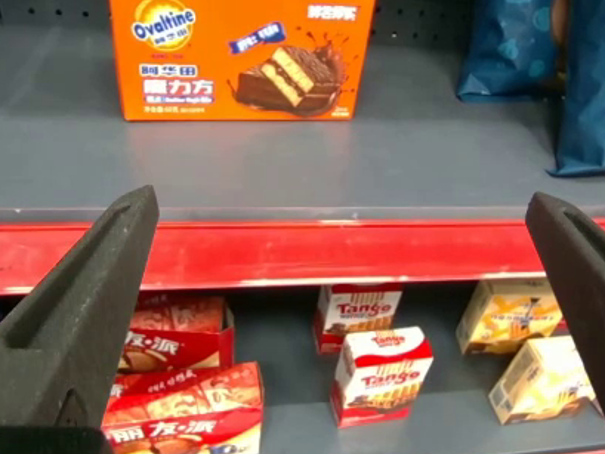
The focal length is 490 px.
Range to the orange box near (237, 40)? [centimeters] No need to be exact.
approx. 32 centimeters

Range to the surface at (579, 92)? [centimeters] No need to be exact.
approx. 35 centimeters

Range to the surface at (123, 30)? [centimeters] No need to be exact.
approx. 30 centimeters

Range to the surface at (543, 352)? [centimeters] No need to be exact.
approx. 55 centimeters

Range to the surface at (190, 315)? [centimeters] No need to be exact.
approx. 57 centimeters

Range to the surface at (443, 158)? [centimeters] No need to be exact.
approx. 36 centimeters

